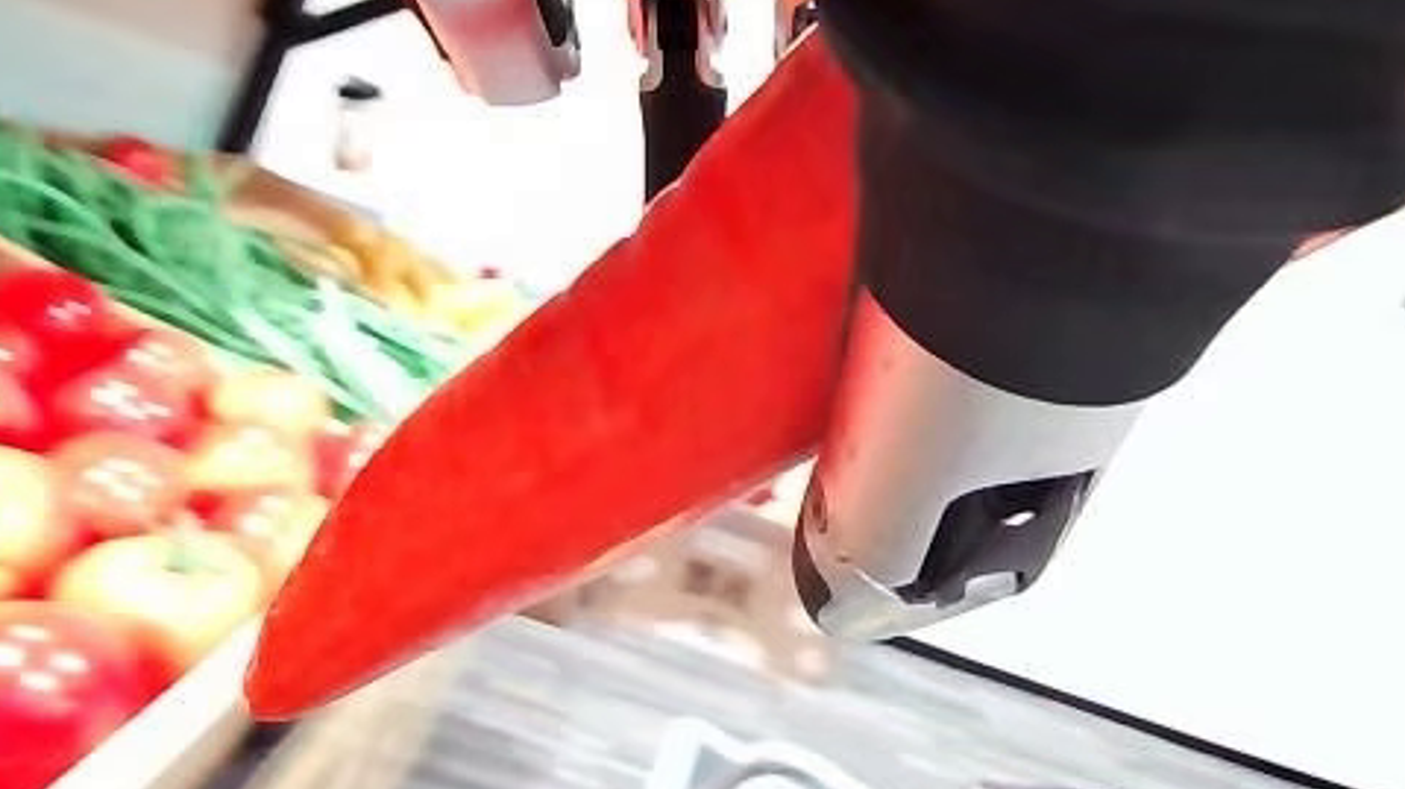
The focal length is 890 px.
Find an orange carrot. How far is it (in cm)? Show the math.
Pixel: (599, 385)
Edge pixels: (503, 341), (673, 519)
Size in the image = sqrt((673 - 503)**2 + (519 - 341)**2) = 246 px
Physical size ~ 3.3 cm
Distance = focal length * physical size / size in the image = 890 * 3.3 / 246 = 11.9 cm
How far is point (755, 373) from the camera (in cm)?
10.2
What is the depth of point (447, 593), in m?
0.125
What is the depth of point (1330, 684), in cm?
160.9
